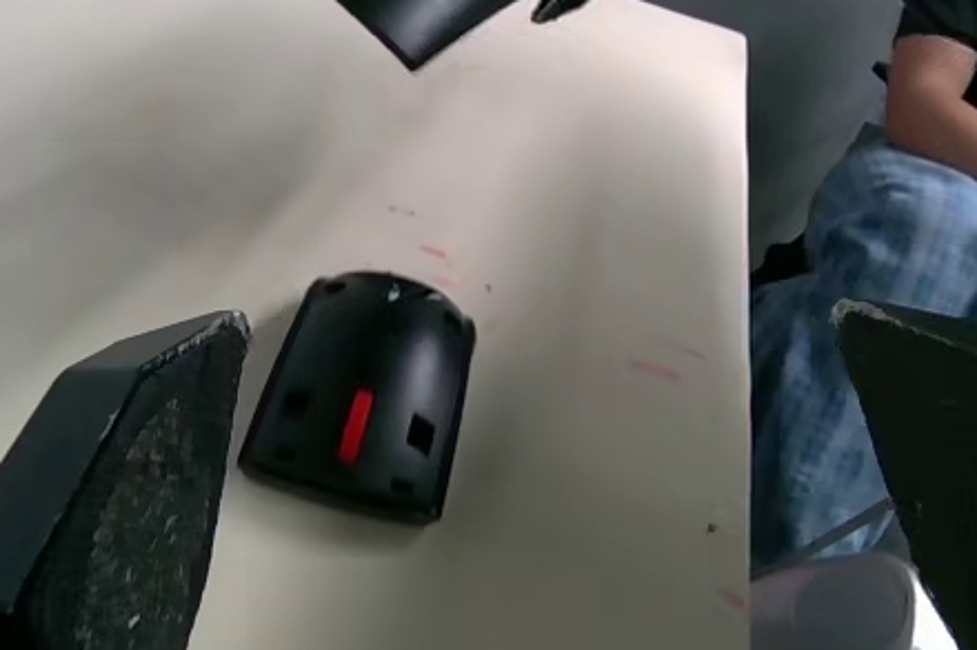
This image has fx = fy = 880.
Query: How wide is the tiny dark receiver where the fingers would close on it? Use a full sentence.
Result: From the image, the width of the tiny dark receiver is estimated at 2.3 inches.
